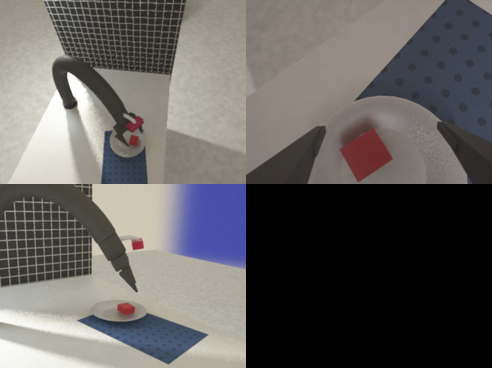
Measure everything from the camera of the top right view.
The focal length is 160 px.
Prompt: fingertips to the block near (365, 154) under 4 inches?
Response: yes

